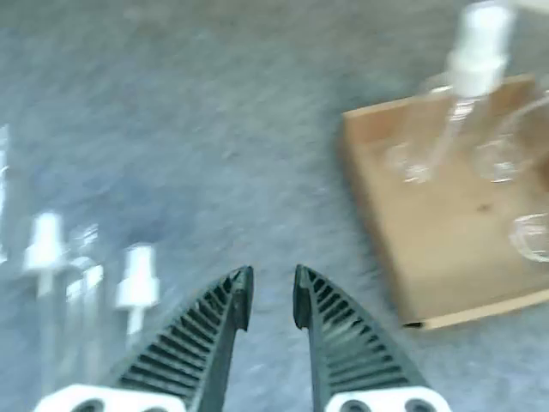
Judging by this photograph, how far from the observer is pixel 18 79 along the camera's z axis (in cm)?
33.2

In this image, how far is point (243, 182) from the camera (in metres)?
0.30

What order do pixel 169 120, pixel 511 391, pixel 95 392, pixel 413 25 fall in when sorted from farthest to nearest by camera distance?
pixel 413 25 → pixel 169 120 → pixel 511 391 → pixel 95 392

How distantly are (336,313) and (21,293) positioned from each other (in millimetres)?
261

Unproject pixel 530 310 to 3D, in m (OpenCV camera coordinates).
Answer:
(0.171, 0.072, 0.269)

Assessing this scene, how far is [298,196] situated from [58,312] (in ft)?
0.61

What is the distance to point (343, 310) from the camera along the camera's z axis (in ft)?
0.34

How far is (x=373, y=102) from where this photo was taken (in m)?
0.33

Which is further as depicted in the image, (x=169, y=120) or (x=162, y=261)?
(x=169, y=120)

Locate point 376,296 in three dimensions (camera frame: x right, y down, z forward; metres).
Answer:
(0.065, 0.064, 0.273)

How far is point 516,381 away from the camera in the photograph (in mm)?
253

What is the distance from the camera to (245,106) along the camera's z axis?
32.6 cm

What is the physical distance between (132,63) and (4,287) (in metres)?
0.20

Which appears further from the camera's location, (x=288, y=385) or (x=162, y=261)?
(x=162, y=261)

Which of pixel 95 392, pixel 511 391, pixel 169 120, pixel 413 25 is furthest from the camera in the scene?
pixel 413 25

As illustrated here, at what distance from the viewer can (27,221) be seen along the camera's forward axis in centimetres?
28.9

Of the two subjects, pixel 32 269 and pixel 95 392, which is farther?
pixel 32 269

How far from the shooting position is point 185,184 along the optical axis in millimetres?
300

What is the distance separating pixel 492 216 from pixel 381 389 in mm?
252

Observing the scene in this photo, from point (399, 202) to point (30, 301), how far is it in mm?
274

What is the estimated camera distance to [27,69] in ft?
1.10

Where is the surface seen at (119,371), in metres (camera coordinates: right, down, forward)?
(-0.034, 0.034, 0.080)

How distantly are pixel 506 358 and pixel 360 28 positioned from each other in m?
0.29
